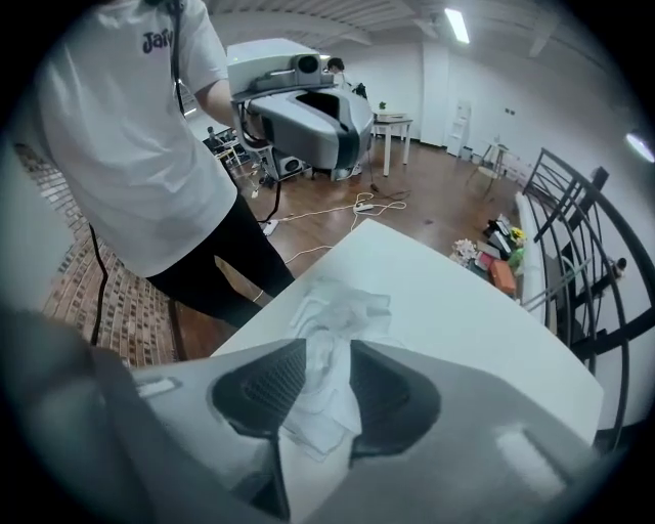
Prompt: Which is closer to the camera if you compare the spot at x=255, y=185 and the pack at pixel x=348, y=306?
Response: the pack at pixel x=348, y=306

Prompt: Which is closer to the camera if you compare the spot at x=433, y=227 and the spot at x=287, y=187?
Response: the spot at x=433, y=227

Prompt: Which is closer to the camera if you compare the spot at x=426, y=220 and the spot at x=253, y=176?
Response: the spot at x=426, y=220

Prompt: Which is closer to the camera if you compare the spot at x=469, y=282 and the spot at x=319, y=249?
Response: the spot at x=469, y=282

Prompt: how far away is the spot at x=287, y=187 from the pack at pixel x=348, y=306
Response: approx. 2.52 m

